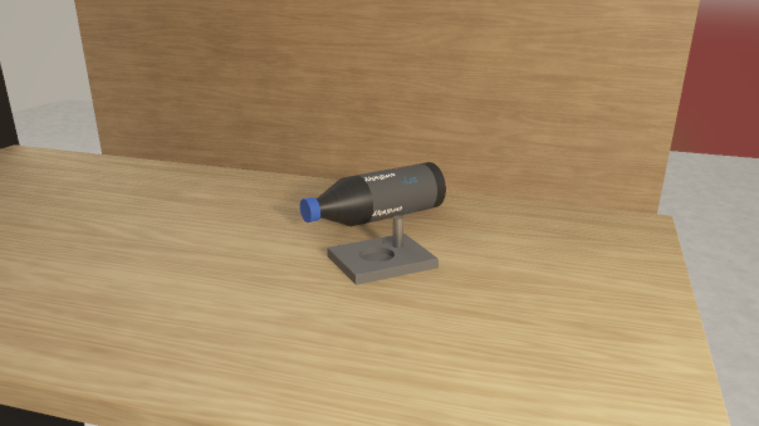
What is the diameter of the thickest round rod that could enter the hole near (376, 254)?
about 4 cm
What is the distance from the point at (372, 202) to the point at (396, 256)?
about 11 cm
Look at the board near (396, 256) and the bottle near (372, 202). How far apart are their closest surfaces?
about 5 cm
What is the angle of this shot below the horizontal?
about 21 deg
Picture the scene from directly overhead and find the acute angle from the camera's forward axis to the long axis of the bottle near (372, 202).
about 57 deg
